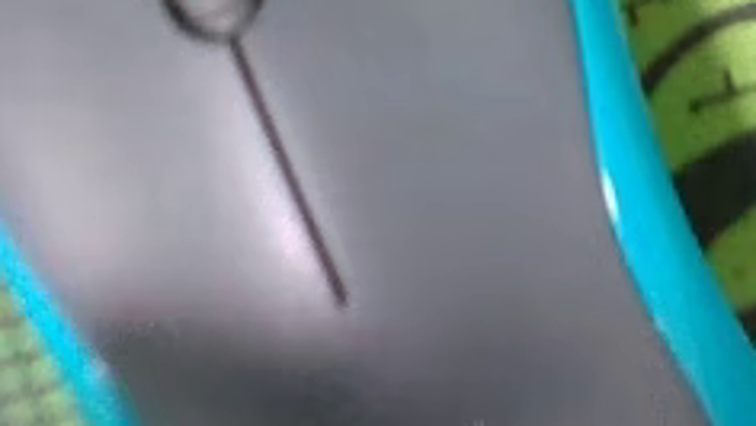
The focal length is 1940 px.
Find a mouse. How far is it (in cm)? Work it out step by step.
Location: (331, 213)
Edges: (37, 325), (635, 86)
Size in pixels = √((635 − 37)² + (325 − 86)²) = 644 px
Physical size ≈ 4.8 cm
Distance = focal length × physical size ÷ size in pixels = 1940 × 4.8 ÷ 644 = 14.5 cm
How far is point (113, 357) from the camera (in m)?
0.143
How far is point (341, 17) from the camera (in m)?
0.137
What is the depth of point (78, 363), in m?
0.144
